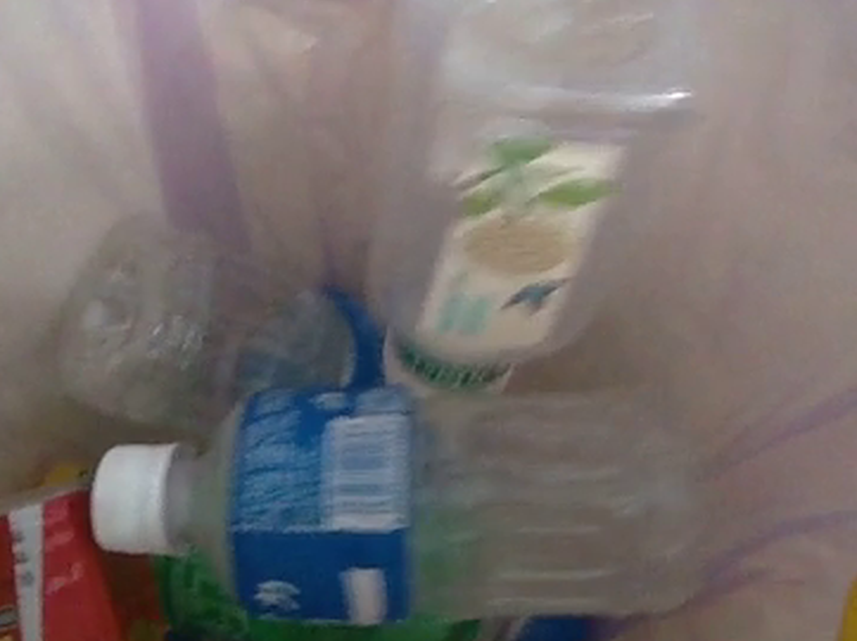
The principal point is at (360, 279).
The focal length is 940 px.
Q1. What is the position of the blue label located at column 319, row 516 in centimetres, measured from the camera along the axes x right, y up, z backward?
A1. (-1.0, -5.9, -23.2)

